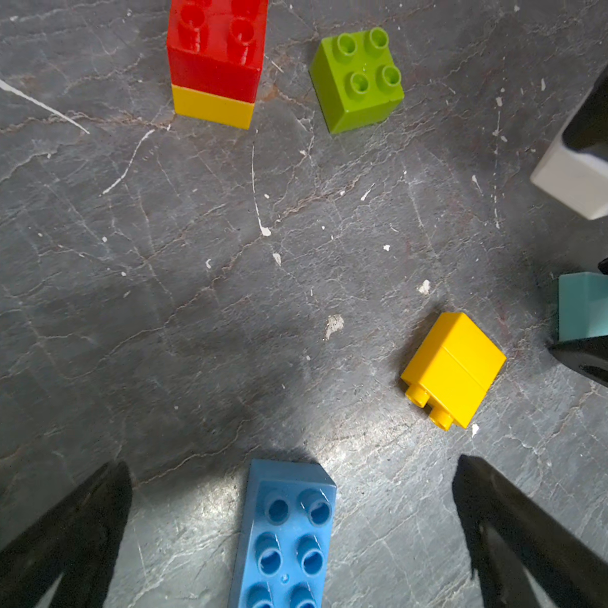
Does a leftward nudge carry the light blue lego brick at pixel (593,296) away from the centre or toward the centre of the image?
toward the centre

Which horizontal direction in the image must a gripper holding the light blue lego brick at pixel (593,296) go to deliver it to the green brick at pixel (356,77), left or right?
left

If paint floods the photo upward from the bottom, does the green brick at pixel (356,77) stay clear of it longer than the light blue lego brick at pixel (593,296)?
yes

